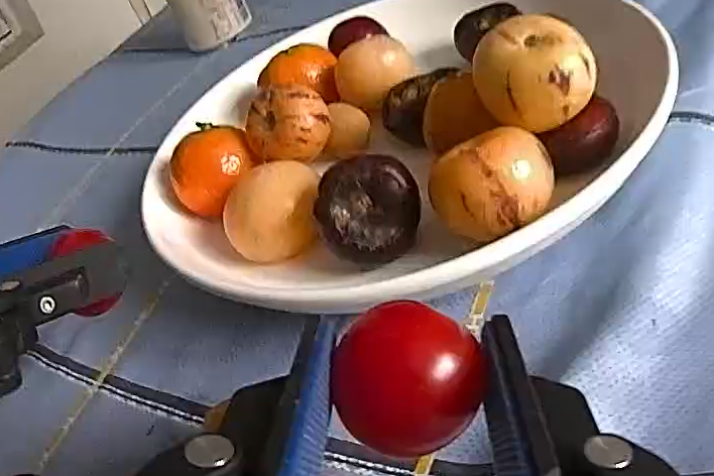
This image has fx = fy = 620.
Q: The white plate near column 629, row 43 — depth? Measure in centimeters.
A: 27.9
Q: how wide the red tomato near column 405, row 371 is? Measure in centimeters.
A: 3.0
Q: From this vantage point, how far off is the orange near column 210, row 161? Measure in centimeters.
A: 27.3
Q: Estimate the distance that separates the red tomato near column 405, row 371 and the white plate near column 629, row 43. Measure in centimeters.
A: 22.4
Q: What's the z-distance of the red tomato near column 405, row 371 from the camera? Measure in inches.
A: 4.3
